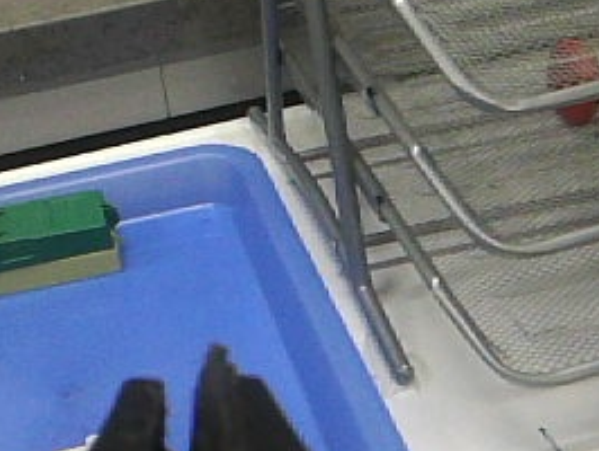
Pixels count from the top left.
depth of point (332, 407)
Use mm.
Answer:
468
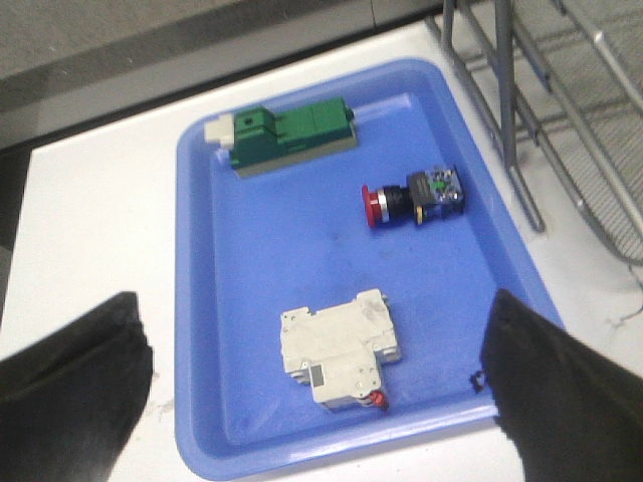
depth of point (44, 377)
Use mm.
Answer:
70
